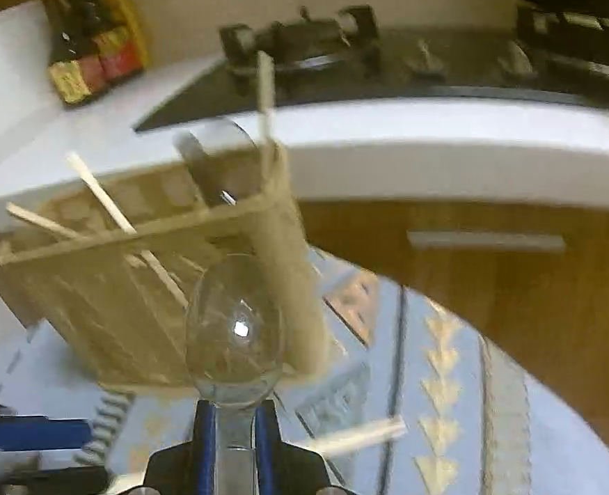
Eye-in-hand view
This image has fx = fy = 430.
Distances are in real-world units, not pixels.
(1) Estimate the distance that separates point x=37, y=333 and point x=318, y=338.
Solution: 30.7 cm
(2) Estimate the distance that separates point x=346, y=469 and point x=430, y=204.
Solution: 21.4 cm
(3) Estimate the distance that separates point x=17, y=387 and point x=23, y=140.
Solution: 49.7 cm
